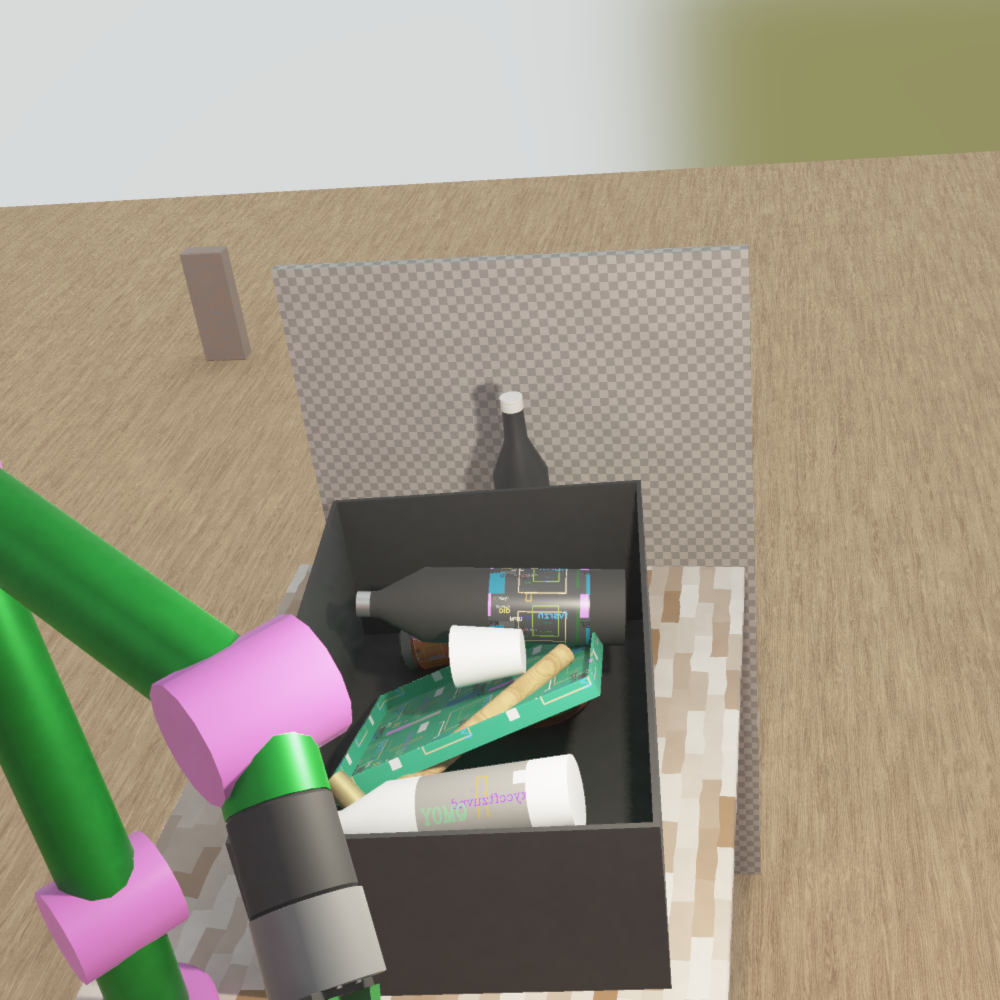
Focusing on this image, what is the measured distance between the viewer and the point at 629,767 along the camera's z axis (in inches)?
61.79

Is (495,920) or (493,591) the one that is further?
(493,591)

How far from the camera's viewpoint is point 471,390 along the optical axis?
1.996m

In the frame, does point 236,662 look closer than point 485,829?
Yes

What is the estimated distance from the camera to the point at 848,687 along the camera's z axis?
283.5 cm

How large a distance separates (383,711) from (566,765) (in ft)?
1.548

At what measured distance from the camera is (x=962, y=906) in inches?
91.34

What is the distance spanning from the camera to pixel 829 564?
3.218 metres

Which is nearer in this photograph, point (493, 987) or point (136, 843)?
point (136, 843)

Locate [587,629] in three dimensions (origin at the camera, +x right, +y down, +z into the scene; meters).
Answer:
(0.099, 0.147, 1.514)

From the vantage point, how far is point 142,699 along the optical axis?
3079mm

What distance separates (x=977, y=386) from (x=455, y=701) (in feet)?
9.069

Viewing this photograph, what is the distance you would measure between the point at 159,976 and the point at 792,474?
2629mm

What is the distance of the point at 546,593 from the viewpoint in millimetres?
1515

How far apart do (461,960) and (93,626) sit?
0.564 metres

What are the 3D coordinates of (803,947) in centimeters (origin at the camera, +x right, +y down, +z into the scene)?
(51.9, 76.5, 228.6)

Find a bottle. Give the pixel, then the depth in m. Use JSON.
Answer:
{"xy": [505, 603], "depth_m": 1.514}

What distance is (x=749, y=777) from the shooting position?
2.310 m

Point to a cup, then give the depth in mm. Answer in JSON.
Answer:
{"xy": [485, 654], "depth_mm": 1455}
